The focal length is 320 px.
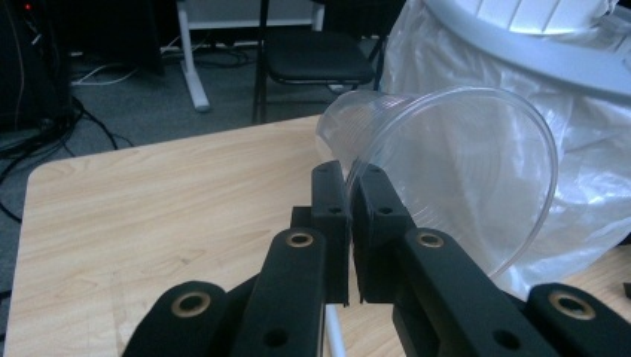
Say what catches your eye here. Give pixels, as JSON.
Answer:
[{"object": "cup", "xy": [447, 162]}]

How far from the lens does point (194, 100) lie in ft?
5.020

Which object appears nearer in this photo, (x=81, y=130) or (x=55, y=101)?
(x=55, y=101)

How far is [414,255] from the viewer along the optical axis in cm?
6.8

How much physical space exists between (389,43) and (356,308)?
24.6cm

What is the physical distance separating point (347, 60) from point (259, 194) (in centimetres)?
86.0

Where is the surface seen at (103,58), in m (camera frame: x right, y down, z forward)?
(-1.037, -0.588, 1.567)

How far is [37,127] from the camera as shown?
124.3cm

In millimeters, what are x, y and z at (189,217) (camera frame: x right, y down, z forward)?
(-142, 44, 363)

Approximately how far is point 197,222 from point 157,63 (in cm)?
135.7

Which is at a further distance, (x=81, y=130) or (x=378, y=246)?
(x=81, y=130)

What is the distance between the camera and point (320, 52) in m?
1.135

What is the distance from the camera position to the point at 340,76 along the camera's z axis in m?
1.063

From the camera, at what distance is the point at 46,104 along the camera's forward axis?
1.187m

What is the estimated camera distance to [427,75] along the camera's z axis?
0.214 m

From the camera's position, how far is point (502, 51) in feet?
0.546

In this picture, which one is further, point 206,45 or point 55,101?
point 206,45

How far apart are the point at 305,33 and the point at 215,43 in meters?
0.932
